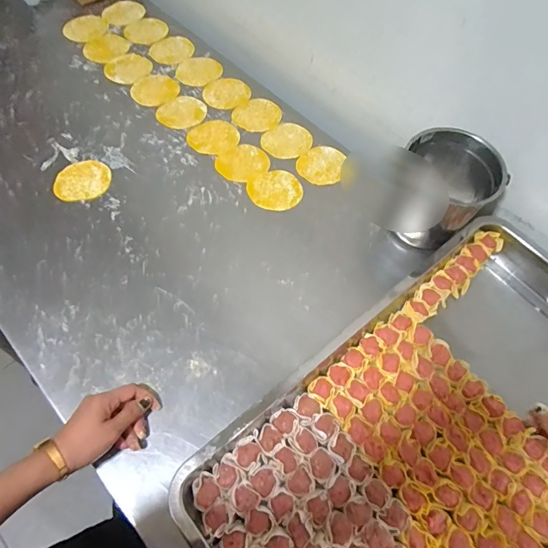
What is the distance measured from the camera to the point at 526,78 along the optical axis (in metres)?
0.534

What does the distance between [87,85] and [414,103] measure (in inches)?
22.97

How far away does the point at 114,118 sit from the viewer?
0.734 meters

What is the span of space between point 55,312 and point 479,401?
1.859ft

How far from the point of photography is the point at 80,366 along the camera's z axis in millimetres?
541

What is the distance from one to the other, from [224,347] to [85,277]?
0.765 feet

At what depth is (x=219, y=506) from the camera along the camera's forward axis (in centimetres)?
44.4

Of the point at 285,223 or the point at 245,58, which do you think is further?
the point at 245,58

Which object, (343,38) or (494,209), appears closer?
(494,209)

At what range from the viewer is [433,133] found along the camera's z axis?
0.574 metres

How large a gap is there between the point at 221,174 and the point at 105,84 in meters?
0.304

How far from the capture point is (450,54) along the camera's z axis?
1.984 ft

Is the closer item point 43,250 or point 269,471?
point 269,471

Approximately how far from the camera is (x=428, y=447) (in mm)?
480

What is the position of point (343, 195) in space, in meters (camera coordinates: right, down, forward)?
(0.115, -0.128, 0.680)

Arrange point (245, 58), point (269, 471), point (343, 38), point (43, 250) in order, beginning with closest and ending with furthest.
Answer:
point (269, 471) < point (43, 250) < point (343, 38) < point (245, 58)

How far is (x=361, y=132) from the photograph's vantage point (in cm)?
71.7

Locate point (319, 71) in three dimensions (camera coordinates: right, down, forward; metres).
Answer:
(0.080, -0.357, 0.729)

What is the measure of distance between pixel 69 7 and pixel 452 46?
2.507 feet

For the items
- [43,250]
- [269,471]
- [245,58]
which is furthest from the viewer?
[245,58]

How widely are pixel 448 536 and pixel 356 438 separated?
131mm

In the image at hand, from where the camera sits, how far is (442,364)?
1.716 feet

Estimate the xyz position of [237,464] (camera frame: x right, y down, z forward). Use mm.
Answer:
(-41, 214, 467)
